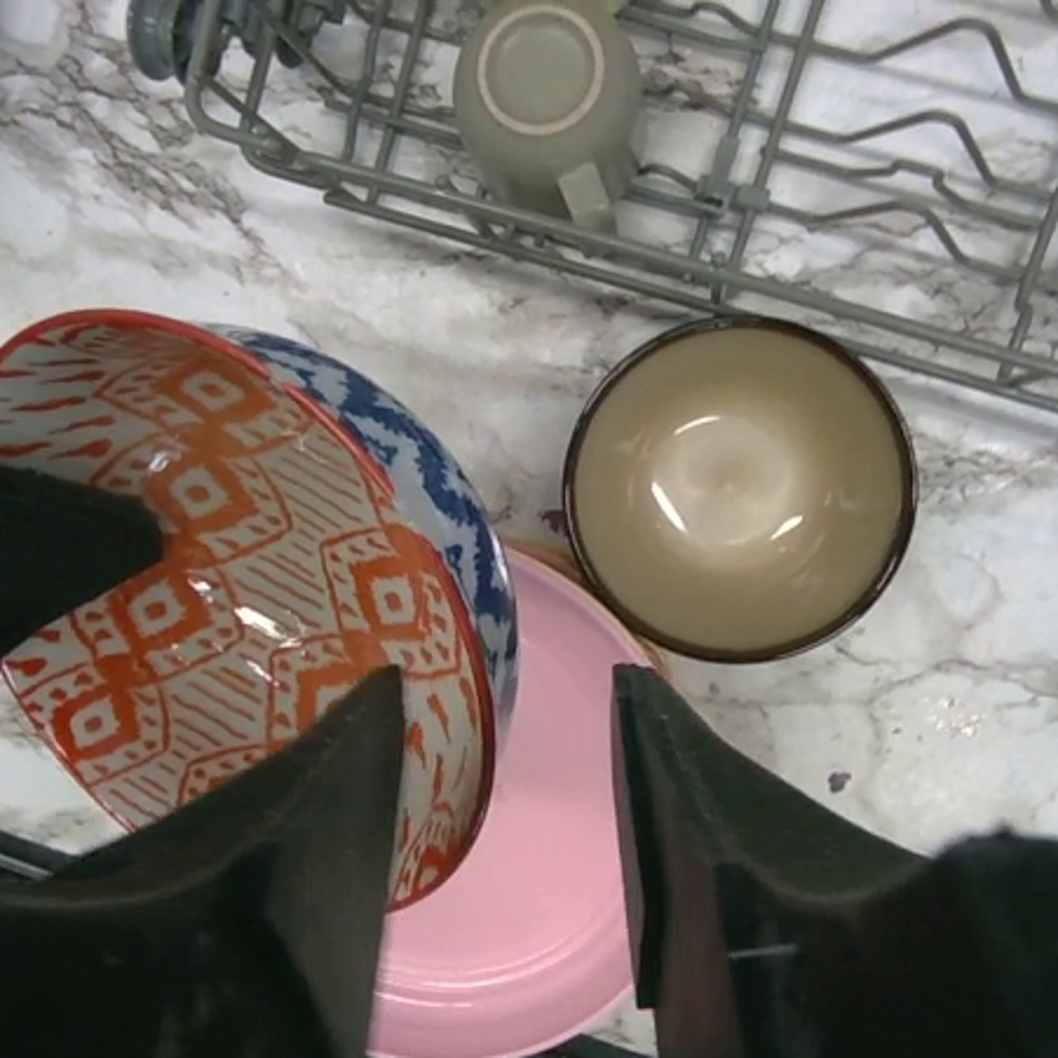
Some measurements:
Measured against the brown bowl near [740, 463], does the pink plate near [505, 962] sit left or right in the frame?

Left

Is the brown bowl near [740, 463] over 8 centimeters across?

Yes

Relative to the pink plate near [505, 962], how far left/right, up/down and forward/back is the dish rack near [1005, 188], using the camera's directions?

Right by 17.9 centimeters, then up by 28.2 centimeters, then back by 1.8 centimeters

Toward the brown bowl near [740, 463], does the dish rack near [1005, 188] need to move up or down in the image?

Down

Which vertical direction in the frame gets the blue-white bowl near [437, 498] over to the dish rack near [1005, 188]?

Up

